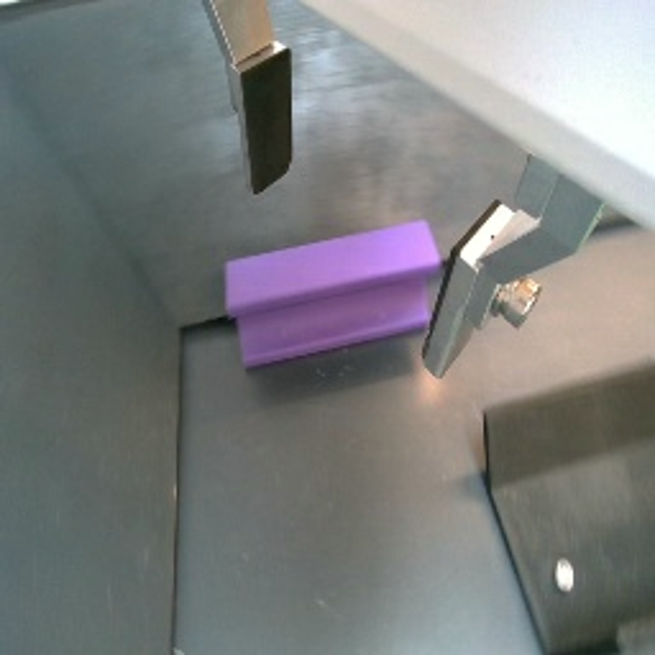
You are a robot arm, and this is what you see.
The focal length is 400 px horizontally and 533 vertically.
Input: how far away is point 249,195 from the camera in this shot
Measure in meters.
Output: Looks like 0.325 m.
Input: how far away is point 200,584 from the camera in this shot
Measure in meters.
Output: Looks like 0.249 m.
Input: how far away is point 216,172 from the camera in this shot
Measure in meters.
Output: Looks like 0.321 m.
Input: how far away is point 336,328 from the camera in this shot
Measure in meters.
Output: Looks like 0.311 m.
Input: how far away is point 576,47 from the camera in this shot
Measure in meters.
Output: Looks like 0.060 m.
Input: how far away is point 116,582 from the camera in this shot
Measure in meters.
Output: Looks like 0.221 m.
